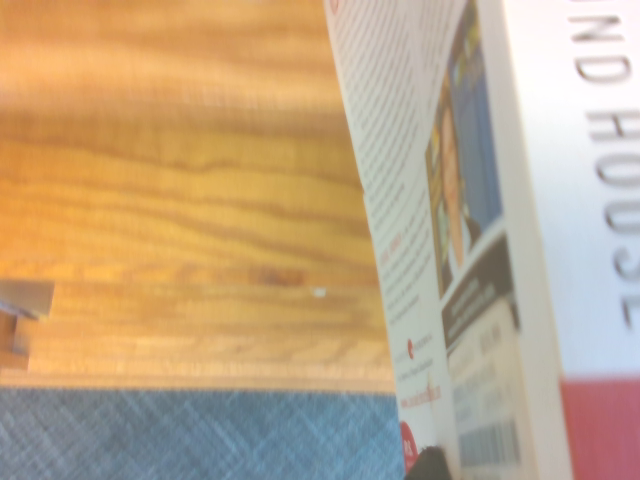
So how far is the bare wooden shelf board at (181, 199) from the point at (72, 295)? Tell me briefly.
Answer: Around 42.3 cm, point to point.
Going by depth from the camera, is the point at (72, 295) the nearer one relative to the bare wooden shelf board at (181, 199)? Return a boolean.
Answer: false
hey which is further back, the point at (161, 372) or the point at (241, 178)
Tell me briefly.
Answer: The point at (161, 372), I'd say.
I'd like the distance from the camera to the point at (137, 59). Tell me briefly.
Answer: That's 21.8 cm.
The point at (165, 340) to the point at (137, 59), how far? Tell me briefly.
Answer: Roughly 72.6 cm in a straight line.
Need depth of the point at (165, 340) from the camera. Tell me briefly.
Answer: Estimated at 89.1 cm.
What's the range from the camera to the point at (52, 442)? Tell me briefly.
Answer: The camera is 93.8 cm from the point at (52, 442).
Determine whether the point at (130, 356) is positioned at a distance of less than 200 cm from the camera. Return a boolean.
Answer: true
